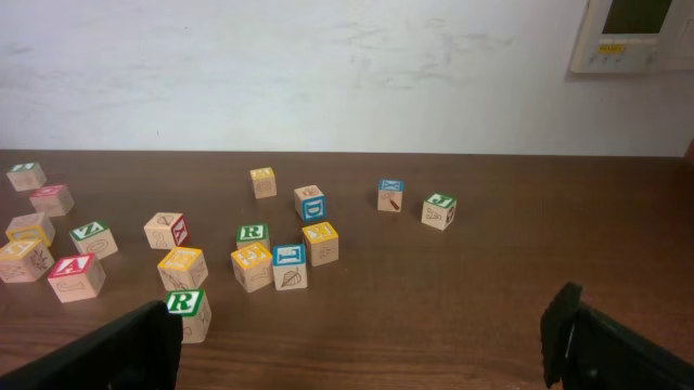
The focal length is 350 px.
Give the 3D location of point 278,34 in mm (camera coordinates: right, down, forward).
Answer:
(-100, -243, 533)

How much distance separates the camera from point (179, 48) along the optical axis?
54.8 cm

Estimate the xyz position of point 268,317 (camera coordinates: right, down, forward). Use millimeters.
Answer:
(-66, 109, 308)

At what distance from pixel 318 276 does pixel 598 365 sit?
296 millimetres

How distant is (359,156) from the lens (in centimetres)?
61.1

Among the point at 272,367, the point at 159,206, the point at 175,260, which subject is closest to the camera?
the point at 272,367

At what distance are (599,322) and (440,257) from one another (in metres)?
0.312

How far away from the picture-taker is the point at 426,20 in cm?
51.7

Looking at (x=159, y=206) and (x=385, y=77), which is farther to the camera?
(x=385, y=77)

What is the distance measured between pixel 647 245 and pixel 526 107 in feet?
0.902

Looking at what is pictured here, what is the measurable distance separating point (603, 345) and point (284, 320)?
270 mm

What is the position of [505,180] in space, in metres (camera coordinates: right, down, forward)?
(0.246, -0.020, 0.533)

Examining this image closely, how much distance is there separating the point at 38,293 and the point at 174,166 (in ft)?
0.924

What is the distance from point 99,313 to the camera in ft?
1.024

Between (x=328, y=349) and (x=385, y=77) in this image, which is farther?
(x=385, y=77)

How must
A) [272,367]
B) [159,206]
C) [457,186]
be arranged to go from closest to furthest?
[272,367] → [159,206] → [457,186]

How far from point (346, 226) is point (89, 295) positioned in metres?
0.268

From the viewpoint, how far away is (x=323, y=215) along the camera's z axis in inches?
17.51

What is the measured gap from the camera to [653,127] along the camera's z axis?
58.6cm

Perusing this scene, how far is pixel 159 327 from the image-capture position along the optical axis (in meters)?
0.083

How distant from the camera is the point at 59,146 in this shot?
64.1cm

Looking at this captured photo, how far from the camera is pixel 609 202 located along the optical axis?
0.478 metres

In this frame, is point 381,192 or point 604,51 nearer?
point 381,192
